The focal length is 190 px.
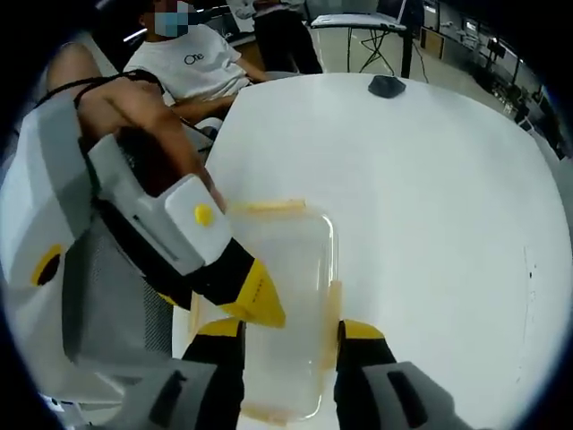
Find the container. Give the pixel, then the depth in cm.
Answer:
(289, 312), 18.6 cm

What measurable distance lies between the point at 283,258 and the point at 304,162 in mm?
134

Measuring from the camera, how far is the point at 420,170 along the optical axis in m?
0.208

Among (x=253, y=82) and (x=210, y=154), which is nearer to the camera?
(x=210, y=154)

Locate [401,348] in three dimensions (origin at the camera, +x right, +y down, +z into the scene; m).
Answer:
(0.121, 0.129, 0.143)

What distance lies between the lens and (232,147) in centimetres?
29.6

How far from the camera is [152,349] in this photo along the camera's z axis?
0.594ft

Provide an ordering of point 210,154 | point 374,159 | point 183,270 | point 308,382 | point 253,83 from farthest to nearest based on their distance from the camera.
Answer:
point 253,83
point 210,154
point 374,159
point 308,382
point 183,270

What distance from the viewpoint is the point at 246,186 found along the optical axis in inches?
10.06

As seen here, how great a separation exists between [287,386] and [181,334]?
155 mm

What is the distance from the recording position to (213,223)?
0.226ft

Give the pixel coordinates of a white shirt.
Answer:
[192, 63]

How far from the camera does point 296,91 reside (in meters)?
0.328

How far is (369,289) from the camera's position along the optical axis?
0.578 ft

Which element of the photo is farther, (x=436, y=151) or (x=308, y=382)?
(x=436, y=151)

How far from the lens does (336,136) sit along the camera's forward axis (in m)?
0.256

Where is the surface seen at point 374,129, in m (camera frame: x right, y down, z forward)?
(0.138, -0.157, 0.248)

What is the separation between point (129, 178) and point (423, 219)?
0.851 ft

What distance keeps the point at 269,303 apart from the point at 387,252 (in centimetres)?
15.2
